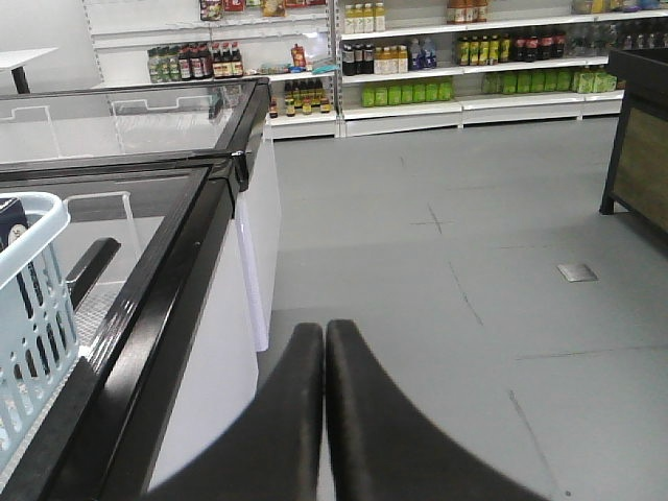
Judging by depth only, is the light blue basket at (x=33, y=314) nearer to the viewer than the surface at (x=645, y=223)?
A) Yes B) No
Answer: A)
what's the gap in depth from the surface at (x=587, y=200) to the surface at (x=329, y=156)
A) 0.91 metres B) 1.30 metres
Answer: A)
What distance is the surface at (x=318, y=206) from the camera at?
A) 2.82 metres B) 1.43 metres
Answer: A)
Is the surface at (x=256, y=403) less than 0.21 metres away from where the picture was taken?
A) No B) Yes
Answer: B)
